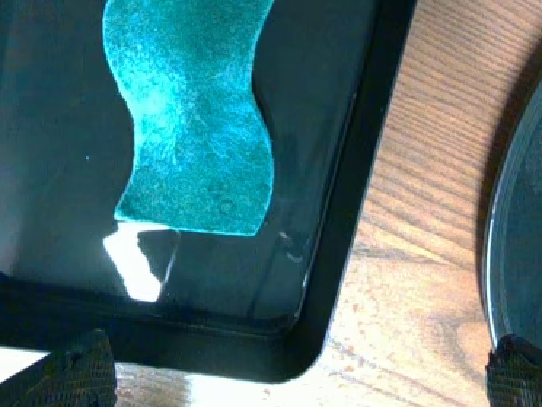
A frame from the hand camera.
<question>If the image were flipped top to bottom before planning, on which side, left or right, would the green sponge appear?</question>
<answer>left</answer>
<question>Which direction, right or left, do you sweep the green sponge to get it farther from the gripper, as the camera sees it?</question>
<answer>left</answer>
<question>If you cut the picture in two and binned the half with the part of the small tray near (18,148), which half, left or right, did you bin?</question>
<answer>left</answer>
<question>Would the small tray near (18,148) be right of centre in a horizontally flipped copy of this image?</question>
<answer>yes</answer>
